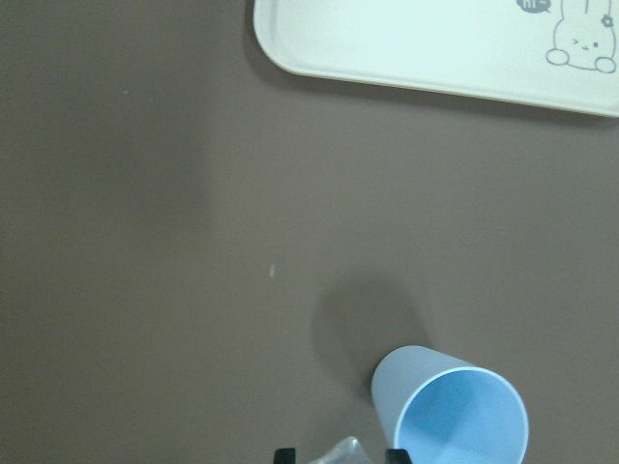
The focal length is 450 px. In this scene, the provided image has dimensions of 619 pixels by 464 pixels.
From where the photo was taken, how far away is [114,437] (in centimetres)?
29.1

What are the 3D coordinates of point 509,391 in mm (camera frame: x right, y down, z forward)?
(111, 87, 250)

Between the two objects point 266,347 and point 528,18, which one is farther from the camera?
point 528,18

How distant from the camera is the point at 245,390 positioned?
30.3 centimetres

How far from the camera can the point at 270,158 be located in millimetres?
302

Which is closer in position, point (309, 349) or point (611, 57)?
point (309, 349)

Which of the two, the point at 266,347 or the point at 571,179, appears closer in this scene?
the point at 266,347

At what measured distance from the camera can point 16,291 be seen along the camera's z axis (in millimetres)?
280

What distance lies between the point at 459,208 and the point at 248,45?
0.606ft

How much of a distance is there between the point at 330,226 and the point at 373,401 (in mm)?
122

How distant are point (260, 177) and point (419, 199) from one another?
4.44 inches

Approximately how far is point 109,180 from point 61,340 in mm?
106

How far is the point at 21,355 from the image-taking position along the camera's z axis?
28.1 cm

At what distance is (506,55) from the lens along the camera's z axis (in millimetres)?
324

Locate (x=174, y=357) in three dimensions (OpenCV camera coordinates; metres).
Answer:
(-0.089, 0.081, 0.296)

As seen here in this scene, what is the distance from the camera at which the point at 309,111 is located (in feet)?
1.002

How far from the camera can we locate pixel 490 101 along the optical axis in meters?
0.326

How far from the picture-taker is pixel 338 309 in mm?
312

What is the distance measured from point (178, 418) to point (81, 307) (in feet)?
0.313

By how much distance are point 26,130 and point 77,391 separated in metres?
0.168

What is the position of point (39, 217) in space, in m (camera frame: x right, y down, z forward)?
(-0.170, -0.011, 0.281)
